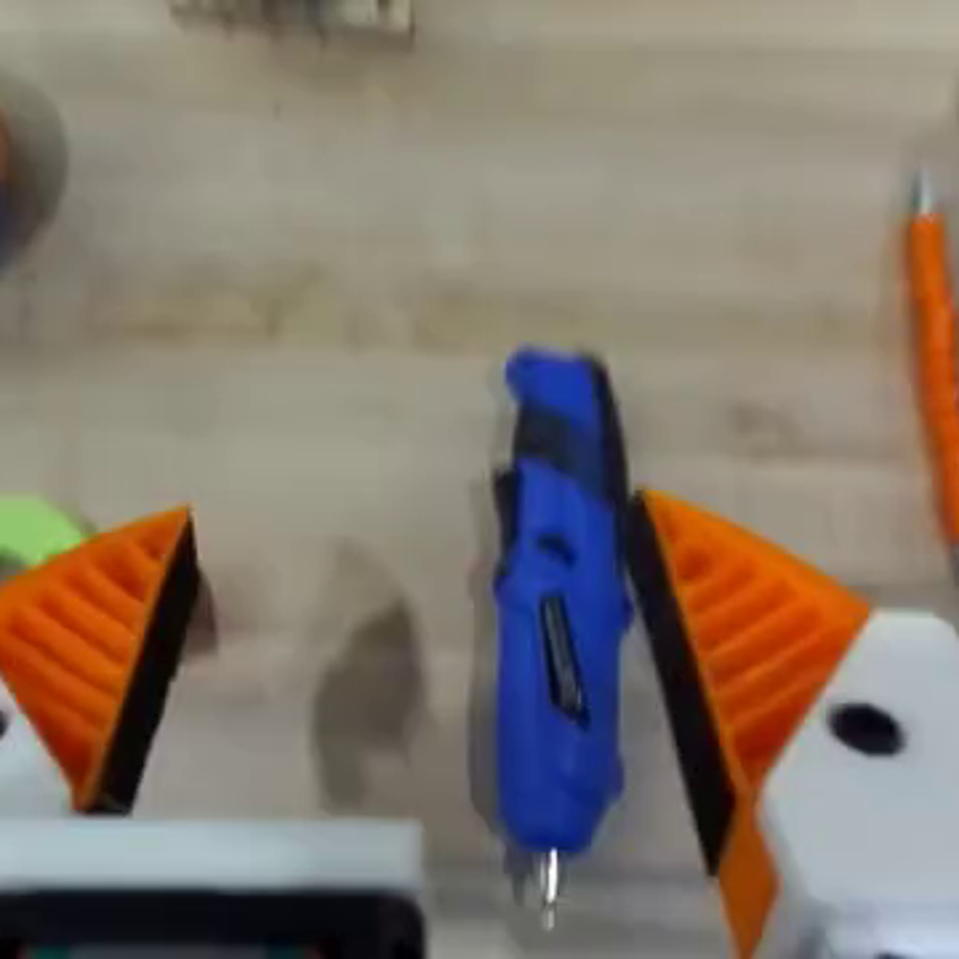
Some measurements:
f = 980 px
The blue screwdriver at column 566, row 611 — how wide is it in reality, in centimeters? Approximately 4.7 cm.
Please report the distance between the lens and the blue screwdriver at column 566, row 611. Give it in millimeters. It's about 367 mm away.
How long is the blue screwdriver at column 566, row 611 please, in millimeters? Maybe 195 mm.
